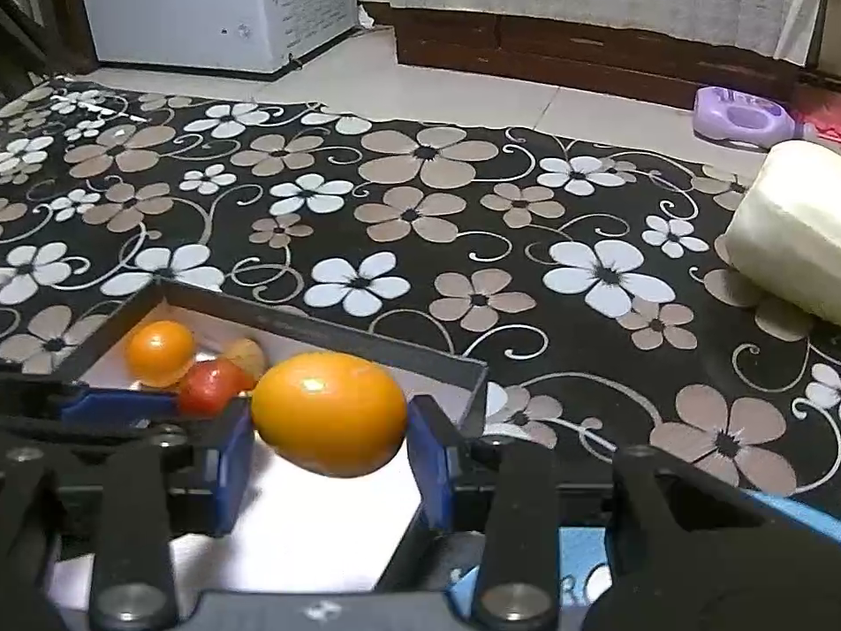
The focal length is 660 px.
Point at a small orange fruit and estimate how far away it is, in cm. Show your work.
Position in the image: (332, 413)
Opposite edges: (309, 469), (348, 354)
Apparent span = √((348 - 309)² + (469 - 354)²) = 121 px
True span ≈ 2.6 cm
Distance from the camera = focal length · true span / apparent span = 660 · 2.6 / 121 = 14.2 cm
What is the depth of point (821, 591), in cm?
4.7
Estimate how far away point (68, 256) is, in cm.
42.7
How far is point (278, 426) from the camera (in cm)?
13.3
